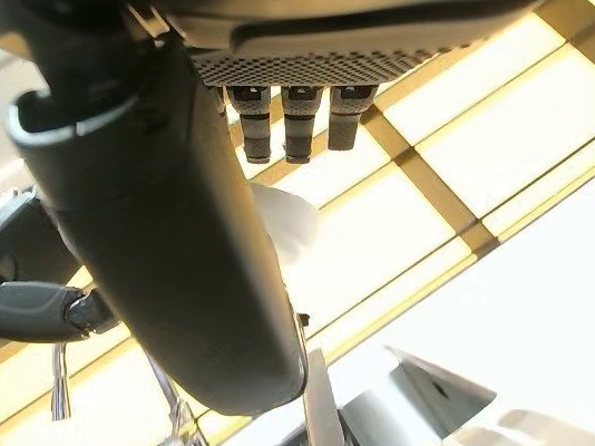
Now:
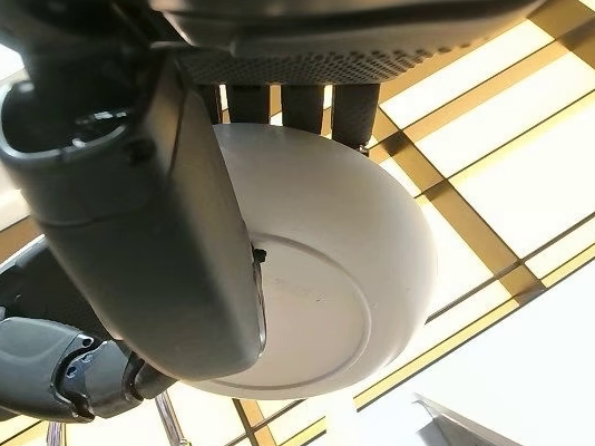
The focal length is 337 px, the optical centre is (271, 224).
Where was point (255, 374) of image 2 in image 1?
hidden
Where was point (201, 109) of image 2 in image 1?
on the gripper
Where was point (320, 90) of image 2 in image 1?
on the gripper
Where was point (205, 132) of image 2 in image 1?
on the gripper
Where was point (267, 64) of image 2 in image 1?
on the gripper
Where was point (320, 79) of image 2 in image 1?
on the gripper
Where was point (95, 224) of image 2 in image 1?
on the gripper
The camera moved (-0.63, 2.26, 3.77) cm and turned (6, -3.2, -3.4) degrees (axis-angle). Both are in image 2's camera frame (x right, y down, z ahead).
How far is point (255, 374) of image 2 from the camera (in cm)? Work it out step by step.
Match in image 1: hidden, so can't triangulate
Estimated depth ≈ 13.9 cm
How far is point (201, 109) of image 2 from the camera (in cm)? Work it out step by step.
Match in image 1: it moves with the camera, so can't triangulate
Estimated depth ≈ 5.9 cm
